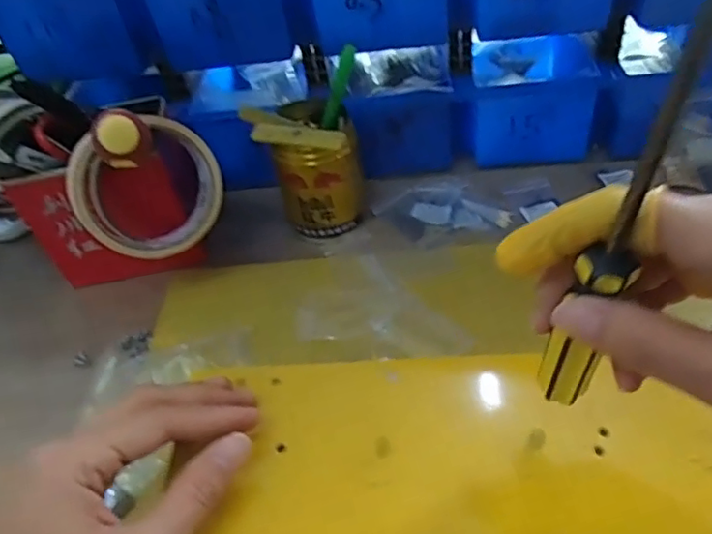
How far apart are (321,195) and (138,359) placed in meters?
0.17

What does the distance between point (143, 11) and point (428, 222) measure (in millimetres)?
254

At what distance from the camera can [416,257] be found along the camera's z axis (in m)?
0.42

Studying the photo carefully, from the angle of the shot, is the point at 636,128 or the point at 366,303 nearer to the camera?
the point at 366,303

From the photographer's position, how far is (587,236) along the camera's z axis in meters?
0.18

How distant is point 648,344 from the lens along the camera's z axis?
0.17m

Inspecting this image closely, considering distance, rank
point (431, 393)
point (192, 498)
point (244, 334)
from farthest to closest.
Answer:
point (244, 334) > point (431, 393) > point (192, 498)

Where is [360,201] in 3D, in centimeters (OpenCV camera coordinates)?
(0.4, -5.0, 44.7)

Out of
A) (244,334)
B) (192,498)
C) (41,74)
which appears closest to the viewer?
(192,498)

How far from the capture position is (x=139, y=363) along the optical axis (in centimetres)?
38.8

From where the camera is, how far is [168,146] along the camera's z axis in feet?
1.35

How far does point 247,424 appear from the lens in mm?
265

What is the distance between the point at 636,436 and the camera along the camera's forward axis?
25.9 centimetres

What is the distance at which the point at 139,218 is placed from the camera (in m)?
0.41

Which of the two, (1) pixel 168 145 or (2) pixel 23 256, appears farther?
(2) pixel 23 256

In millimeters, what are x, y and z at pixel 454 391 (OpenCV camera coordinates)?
(48, 61, 282)

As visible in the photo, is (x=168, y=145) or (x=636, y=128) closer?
(x=168, y=145)

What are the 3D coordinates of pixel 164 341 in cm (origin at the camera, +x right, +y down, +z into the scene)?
(-12.9, 5.0, 40.0)

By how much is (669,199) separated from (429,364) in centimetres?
15.8

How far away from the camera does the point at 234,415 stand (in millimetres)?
262

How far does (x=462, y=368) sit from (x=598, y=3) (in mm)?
283

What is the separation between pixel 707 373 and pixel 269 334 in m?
0.28

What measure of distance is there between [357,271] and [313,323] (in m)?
0.05
